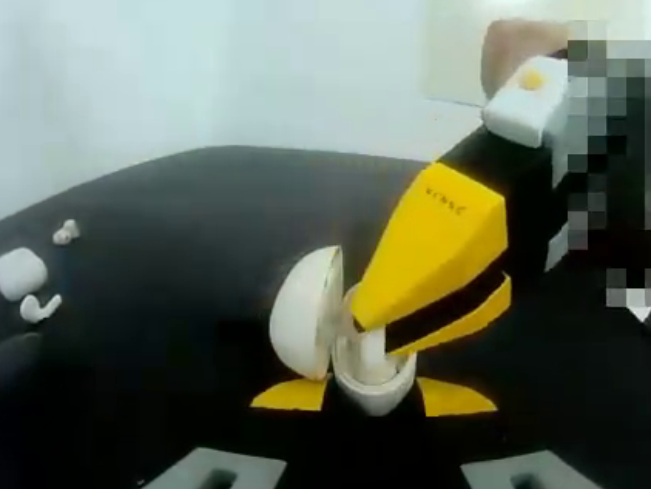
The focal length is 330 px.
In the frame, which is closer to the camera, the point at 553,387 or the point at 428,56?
the point at 553,387

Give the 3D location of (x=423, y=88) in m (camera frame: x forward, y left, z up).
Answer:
(0.649, -0.212, 0.350)

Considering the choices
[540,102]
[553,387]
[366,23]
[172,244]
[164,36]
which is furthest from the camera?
[366,23]

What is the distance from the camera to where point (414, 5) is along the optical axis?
56.7 centimetres

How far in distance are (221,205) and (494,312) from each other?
295mm

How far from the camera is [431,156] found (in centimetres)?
70.9

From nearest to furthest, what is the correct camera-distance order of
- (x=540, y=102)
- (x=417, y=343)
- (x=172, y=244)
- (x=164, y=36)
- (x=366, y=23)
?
(x=540, y=102) < (x=417, y=343) < (x=172, y=244) < (x=164, y=36) < (x=366, y=23)

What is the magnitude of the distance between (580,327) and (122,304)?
27.1 centimetres

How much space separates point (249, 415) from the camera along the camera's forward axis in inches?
3.21

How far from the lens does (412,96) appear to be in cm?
66.3

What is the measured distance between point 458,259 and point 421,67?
709 mm

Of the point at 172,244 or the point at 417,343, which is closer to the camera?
the point at 417,343

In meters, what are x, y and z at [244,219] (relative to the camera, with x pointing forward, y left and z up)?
(0.297, 0.076, 0.022)

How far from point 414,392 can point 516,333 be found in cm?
9.2

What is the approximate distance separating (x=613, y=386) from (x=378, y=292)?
0.139 metres

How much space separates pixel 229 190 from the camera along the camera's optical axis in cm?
39.0

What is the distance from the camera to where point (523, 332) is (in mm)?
151

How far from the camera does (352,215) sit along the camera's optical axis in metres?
0.321

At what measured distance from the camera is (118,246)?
23.3cm

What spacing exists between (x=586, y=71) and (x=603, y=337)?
159 mm

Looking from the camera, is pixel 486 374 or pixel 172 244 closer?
pixel 486 374

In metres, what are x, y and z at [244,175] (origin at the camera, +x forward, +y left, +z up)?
(0.476, 0.124, 0.102)

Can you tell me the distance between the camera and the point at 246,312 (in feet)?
0.555
